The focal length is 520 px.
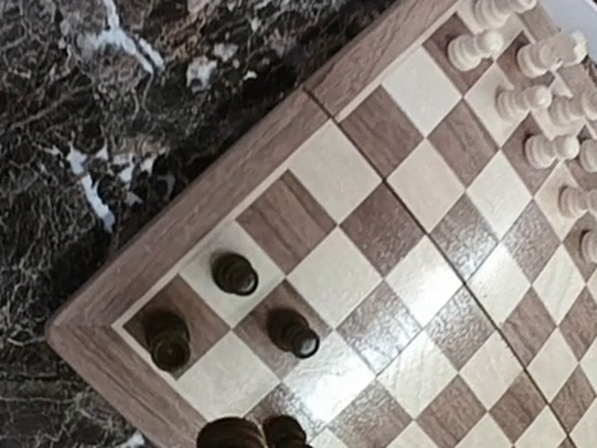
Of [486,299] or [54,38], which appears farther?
[486,299]

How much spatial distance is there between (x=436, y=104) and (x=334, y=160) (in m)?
0.057

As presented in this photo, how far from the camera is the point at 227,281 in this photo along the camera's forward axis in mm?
190

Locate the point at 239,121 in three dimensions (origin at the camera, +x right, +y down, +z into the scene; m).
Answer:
(-0.025, -0.045, 0.227)

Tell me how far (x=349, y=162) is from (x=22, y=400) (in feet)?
0.578

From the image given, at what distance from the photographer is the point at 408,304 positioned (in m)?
0.222

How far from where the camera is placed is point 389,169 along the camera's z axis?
21.9 cm

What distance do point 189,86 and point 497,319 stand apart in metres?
0.178

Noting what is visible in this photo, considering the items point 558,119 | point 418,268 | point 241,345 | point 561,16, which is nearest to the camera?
point 241,345

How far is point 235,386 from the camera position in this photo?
20.2 centimetres

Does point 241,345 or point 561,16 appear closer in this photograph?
point 241,345

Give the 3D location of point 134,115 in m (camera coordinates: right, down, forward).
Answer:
(-0.070, -0.047, 0.214)

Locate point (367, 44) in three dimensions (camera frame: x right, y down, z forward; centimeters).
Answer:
(3.1, -7.7, 21.7)

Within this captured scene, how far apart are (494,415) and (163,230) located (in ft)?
0.596

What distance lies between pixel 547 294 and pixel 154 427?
0.647 ft

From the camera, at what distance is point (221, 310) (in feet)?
0.655

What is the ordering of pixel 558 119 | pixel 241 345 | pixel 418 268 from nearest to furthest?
pixel 241 345, pixel 418 268, pixel 558 119

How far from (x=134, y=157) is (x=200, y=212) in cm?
4.4

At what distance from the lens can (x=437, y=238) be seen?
226mm

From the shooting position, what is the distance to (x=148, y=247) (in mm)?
191

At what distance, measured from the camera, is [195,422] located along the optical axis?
0.198 m

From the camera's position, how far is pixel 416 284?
223mm
